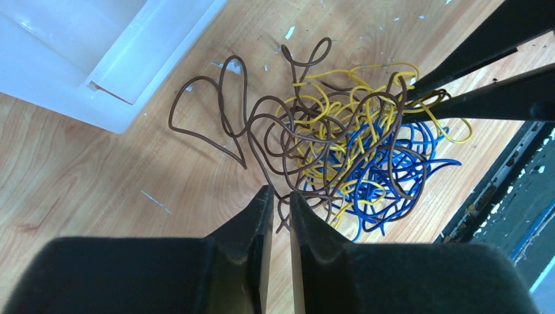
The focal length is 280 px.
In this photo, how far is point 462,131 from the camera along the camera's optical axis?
23.4cm

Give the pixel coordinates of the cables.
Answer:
[347,150]

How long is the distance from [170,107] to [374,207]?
0.502 ft

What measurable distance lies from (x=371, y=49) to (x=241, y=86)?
0.307ft

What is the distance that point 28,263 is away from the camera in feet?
0.517

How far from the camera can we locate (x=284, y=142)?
18.8 centimetres

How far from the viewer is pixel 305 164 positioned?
0.187m

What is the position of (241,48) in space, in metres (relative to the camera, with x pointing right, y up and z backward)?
(-0.025, 0.067, -0.168)

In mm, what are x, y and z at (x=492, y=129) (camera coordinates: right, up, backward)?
(183, 26, -244)

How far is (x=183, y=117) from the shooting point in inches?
6.54

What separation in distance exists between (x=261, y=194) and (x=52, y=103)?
88 mm

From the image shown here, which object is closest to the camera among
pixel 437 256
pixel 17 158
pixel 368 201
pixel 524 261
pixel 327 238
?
pixel 437 256

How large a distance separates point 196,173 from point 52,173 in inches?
2.97

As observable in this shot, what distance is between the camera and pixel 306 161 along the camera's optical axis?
0.189 meters

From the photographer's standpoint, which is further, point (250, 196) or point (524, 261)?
point (524, 261)

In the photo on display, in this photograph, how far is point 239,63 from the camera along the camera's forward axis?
169mm

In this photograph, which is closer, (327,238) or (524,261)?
(327,238)

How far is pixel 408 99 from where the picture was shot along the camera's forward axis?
0.502 feet
